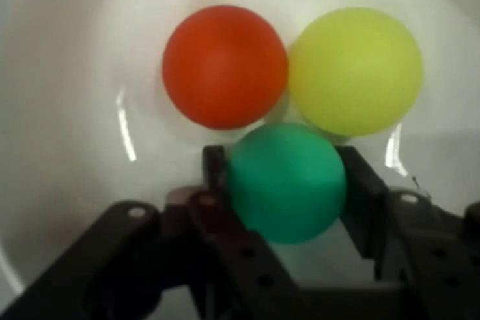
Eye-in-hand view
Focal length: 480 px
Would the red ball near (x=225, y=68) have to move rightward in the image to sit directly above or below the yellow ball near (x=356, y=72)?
yes
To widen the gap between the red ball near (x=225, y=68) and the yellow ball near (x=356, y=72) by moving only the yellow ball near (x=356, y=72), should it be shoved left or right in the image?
right
